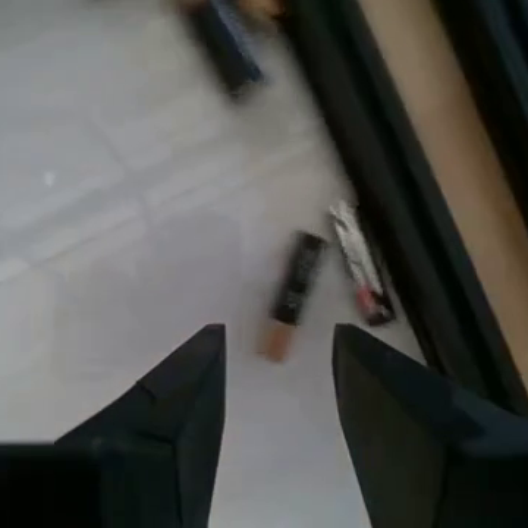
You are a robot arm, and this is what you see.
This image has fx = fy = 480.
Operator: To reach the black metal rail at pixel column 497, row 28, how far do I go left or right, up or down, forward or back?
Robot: right 2.8 in, up 2.9 in and forward 2.9 in
